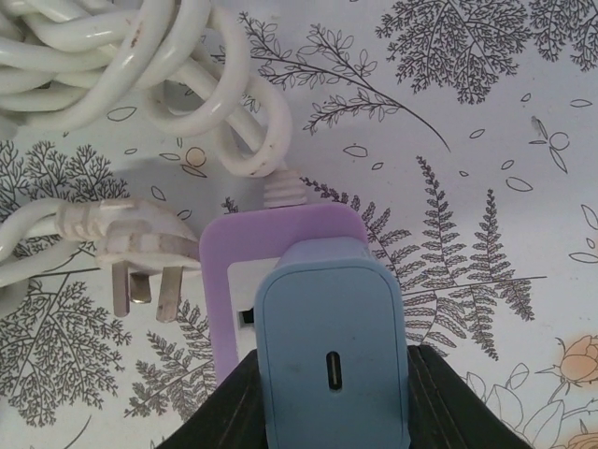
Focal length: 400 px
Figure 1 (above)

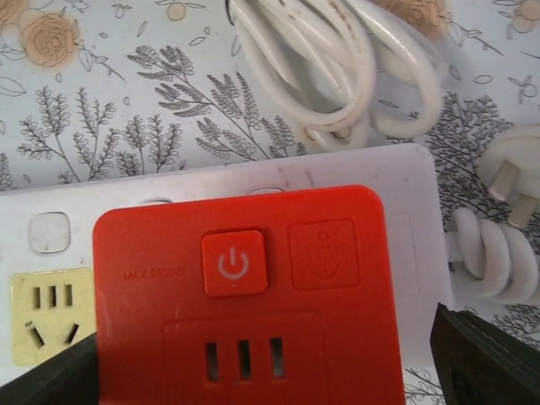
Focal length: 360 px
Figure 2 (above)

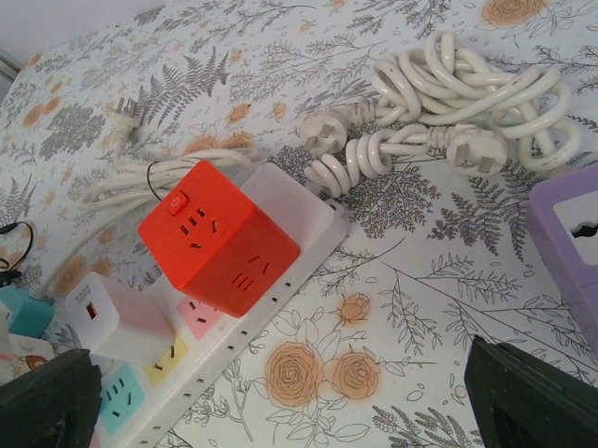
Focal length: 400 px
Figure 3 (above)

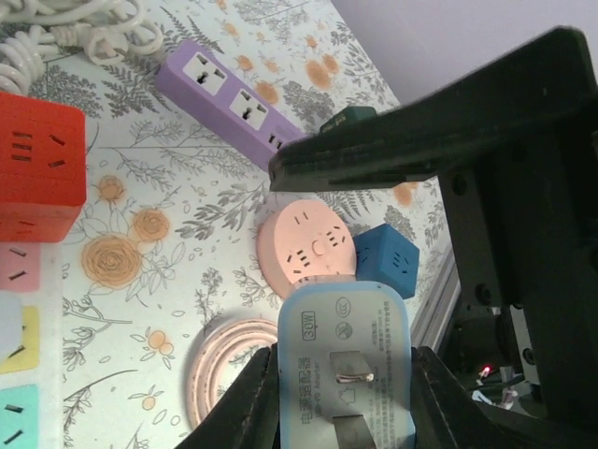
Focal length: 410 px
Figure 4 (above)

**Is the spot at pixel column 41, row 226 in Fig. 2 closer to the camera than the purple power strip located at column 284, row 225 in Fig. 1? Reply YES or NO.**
NO

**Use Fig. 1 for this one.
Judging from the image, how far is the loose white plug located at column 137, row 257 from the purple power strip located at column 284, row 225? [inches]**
1.9

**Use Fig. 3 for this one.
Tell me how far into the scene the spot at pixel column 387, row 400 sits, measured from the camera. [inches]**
8.7

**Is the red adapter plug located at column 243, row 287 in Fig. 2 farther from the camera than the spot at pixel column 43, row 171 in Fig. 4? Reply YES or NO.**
NO

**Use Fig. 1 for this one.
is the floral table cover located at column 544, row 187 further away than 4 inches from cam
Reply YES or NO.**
YES

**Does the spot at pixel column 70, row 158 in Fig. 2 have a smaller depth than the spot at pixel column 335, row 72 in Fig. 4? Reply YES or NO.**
YES

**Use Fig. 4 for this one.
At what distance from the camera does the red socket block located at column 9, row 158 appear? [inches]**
8.0

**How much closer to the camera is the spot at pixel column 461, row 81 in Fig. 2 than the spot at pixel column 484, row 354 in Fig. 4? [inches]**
12.2

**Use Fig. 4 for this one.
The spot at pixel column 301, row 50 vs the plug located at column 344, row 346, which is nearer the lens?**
plug located at column 344, row 346

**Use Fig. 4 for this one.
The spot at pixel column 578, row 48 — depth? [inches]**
3.3

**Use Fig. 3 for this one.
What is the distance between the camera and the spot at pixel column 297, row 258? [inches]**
9.8

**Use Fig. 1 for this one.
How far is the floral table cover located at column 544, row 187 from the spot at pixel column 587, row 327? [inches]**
2.1

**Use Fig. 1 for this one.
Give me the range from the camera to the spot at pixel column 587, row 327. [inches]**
5.4

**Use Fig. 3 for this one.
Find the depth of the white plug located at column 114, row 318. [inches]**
8.7

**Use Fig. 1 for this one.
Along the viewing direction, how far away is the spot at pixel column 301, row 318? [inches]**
3.1

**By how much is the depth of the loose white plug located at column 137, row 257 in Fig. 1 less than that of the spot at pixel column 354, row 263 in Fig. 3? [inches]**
5.4

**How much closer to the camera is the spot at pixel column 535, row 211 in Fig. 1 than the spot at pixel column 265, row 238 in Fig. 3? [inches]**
3.2

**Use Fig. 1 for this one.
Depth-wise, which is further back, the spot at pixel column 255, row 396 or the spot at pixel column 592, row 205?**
spot at pixel column 592, row 205

